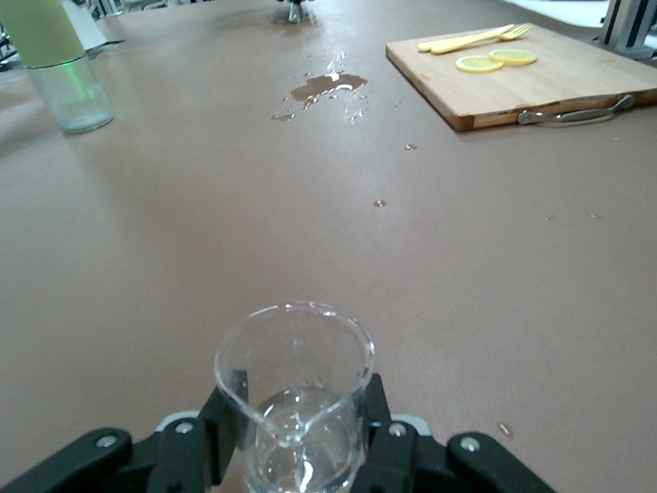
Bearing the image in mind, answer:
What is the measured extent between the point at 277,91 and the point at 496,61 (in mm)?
289

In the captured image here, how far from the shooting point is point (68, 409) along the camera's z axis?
0.668 ft

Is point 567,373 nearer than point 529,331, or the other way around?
point 567,373

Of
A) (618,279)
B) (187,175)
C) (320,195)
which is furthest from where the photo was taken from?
(187,175)

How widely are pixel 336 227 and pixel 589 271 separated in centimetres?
16.4

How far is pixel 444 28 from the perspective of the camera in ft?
2.47

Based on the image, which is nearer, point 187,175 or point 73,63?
point 187,175

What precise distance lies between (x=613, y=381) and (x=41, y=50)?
62.5cm

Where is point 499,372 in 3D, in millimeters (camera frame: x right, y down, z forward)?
(81, 60, 192)

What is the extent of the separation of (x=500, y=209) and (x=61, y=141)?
1.728 ft

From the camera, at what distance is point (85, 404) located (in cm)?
20.5

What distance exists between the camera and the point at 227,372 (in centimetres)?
16.1

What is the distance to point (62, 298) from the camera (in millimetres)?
272

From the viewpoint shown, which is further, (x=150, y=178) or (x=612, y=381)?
(x=150, y=178)

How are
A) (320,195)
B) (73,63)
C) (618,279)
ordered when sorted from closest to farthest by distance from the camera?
(618,279)
(320,195)
(73,63)

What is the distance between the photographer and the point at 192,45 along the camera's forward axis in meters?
0.90

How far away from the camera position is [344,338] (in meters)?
0.19

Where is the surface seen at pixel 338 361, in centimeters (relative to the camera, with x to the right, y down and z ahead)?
(0.4, 5.1, 18.2)

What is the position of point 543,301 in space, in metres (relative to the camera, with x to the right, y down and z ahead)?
(0.119, 0.031, 0.223)

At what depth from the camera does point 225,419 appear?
0.433ft

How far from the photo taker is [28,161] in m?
0.48

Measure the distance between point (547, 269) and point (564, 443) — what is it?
0.11 meters

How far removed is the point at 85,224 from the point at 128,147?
16.3 cm
